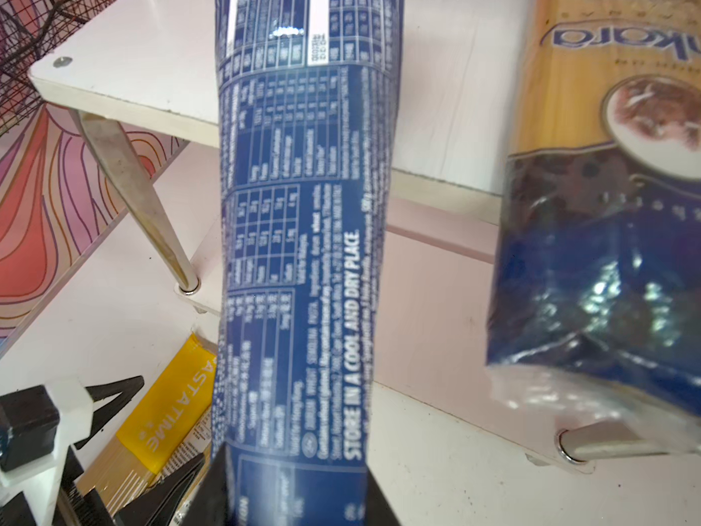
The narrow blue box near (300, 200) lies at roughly 7.4cm from the camera.
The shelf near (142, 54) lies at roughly 20.0cm from the camera.
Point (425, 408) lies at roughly 44.9cm from the camera.
